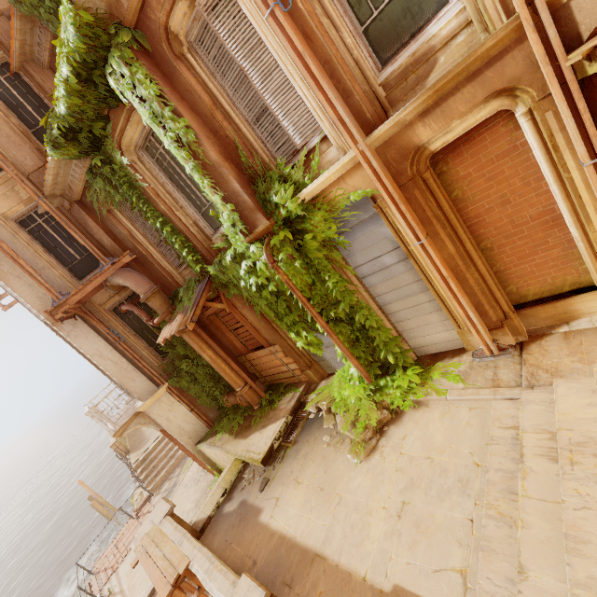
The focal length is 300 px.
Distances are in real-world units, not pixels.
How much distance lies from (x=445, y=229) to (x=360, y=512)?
5067 mm

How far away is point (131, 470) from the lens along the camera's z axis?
1688 cm

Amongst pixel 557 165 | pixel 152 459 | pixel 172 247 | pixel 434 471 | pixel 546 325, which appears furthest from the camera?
pixel 152 459

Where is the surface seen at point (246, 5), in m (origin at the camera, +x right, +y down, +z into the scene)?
(-0.76, -4.30, 4.38)

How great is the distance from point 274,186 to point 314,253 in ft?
5.01

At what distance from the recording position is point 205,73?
5.36 meters

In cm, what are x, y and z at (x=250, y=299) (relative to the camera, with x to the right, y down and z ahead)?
(-130, 4, 806)

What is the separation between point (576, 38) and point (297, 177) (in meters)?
3.83

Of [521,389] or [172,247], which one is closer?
[521,389]

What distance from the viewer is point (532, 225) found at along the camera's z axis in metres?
4.77

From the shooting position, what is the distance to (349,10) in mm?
4168

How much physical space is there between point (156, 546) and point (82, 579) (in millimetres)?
31804

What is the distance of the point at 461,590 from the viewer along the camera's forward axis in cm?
360

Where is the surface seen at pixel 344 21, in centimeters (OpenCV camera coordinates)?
(64, -384, 414)

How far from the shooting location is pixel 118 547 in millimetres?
13359

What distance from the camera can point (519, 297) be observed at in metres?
5.55

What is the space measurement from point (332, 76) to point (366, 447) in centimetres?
655

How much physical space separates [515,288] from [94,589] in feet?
60.1

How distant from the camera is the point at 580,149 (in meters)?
3.52

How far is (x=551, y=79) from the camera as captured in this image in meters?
3.29

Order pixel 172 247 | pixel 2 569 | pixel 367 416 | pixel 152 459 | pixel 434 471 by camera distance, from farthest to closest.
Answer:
pixel 2 569
pixel 152 459
pixel 172 247
pixel 367 416
pixel 434 471

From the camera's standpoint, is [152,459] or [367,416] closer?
[367,416]

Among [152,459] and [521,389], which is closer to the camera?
[521,389]
